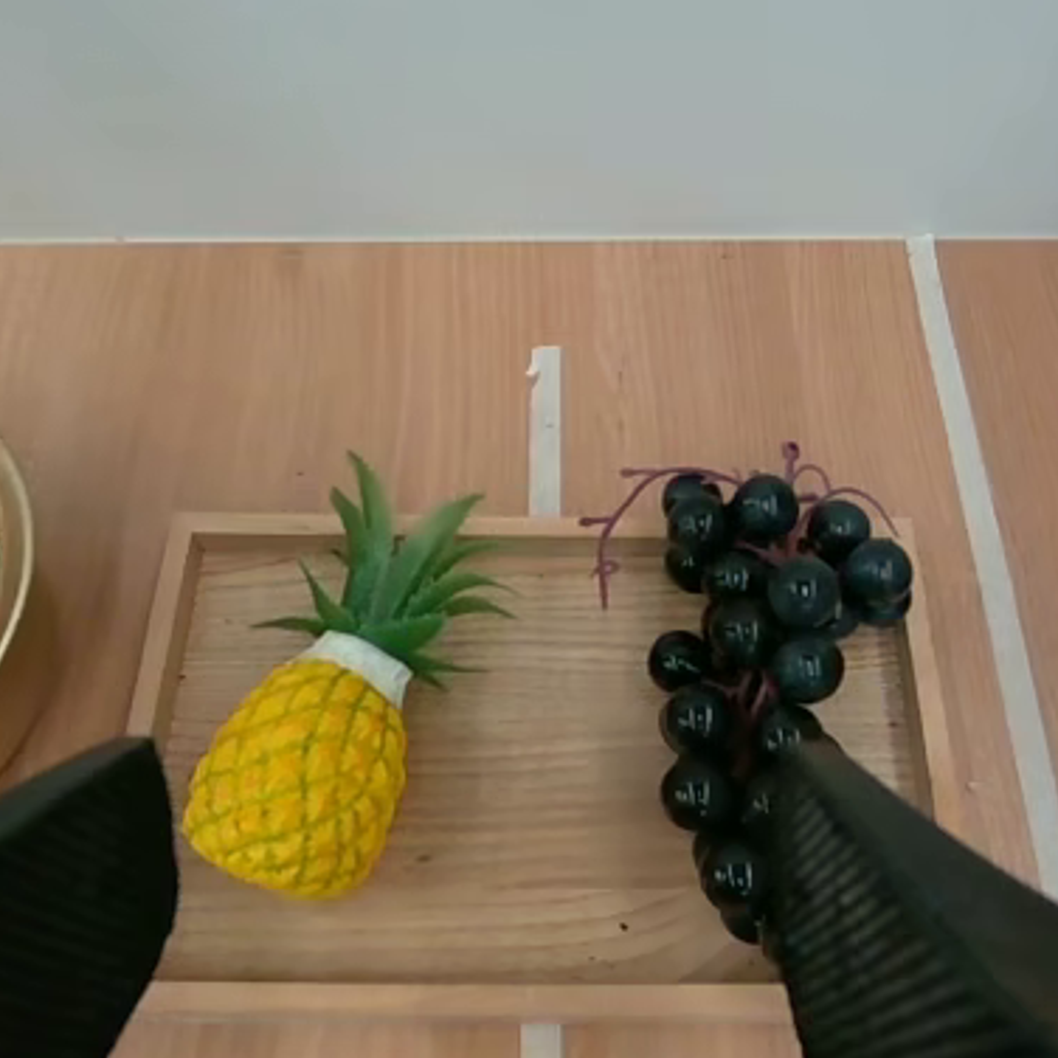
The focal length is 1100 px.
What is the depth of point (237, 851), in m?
0.290
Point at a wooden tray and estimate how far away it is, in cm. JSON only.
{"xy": [536, 893], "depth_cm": 33.6}
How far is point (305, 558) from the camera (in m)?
0.392
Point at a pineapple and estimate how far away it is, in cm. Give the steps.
Pixel: (296, 786)
Edge pixels: (256, 882), (442, 506)
Apparent span = sqrt((442 - 256)^2 + (882 - 506)^2) = 419 px
Real span ≈ 12.2 cm
Depth = focal length * real span / apparent span = 1100 * 12.2 / 419 = 32.0 cm
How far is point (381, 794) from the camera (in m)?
0.308
